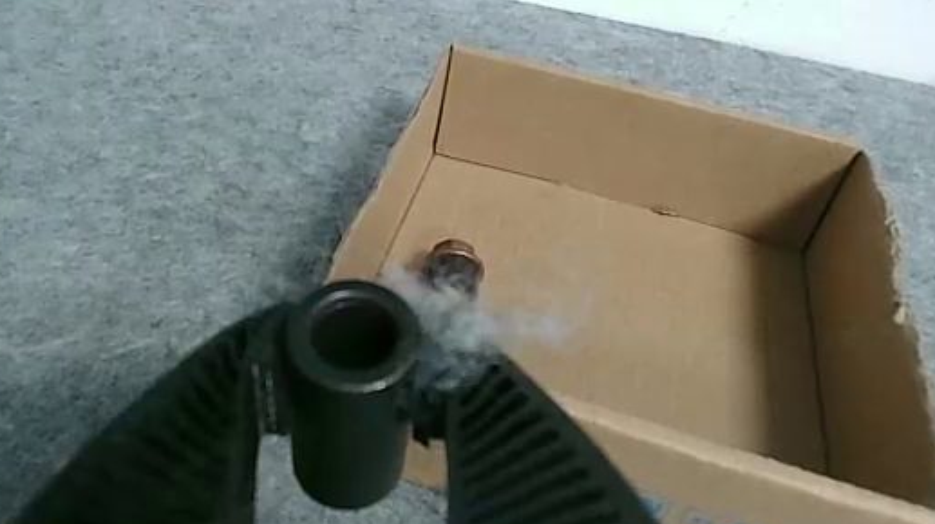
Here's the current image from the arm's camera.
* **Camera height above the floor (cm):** 20
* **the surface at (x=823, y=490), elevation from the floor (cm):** 5
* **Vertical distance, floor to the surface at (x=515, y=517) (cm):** 13
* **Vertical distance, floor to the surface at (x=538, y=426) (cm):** 12
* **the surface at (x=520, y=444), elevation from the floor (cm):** 12
